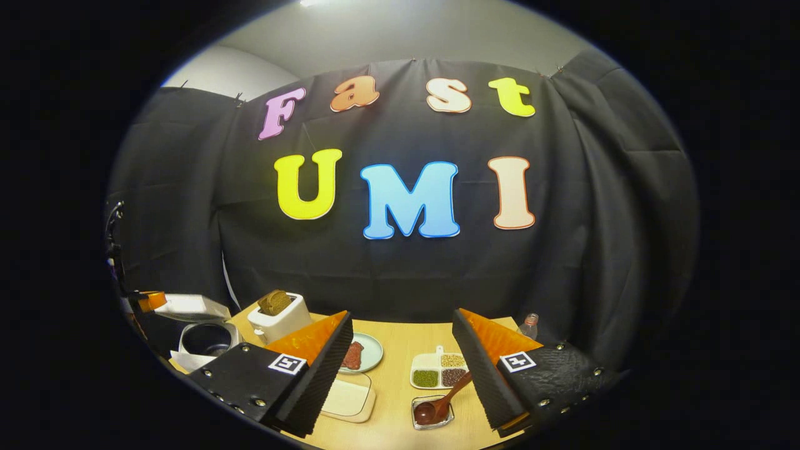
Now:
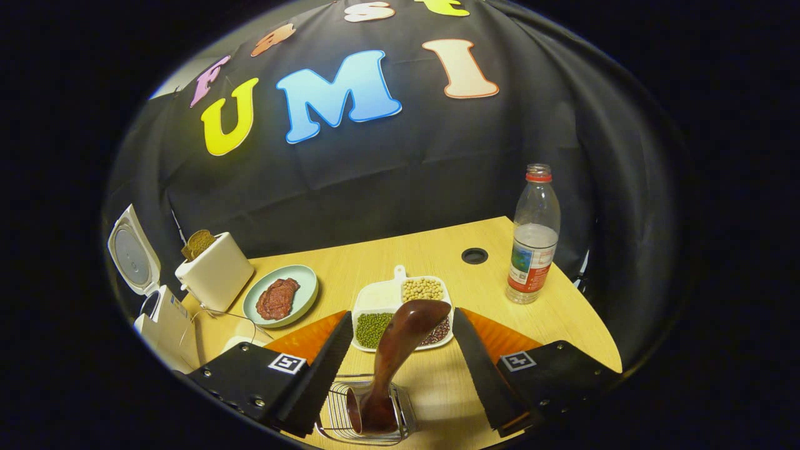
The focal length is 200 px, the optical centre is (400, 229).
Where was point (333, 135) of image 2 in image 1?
[403, 241]
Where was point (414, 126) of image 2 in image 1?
[464, 247]
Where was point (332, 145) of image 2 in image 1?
[400, 248]
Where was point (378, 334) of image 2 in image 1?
[427, 381]
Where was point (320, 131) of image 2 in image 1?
[393, 235]
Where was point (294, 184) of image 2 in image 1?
[363, 270]
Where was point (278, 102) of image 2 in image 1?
[359, 189]
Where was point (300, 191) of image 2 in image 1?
[366, 276]
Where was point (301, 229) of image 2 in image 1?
[358, 302]
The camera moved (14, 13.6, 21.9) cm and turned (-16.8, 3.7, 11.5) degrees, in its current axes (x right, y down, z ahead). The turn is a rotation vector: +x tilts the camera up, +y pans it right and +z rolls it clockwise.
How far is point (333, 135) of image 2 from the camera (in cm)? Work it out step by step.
Match in image 1: (403, 241)
Lens distortion: too large to triangulate
Depth ≈ 45.9 cm
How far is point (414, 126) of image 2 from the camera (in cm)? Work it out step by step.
Match in image 1: (464, 247)
Lens distortion: too large to triangulate
Depth ≈ 45.3 cm
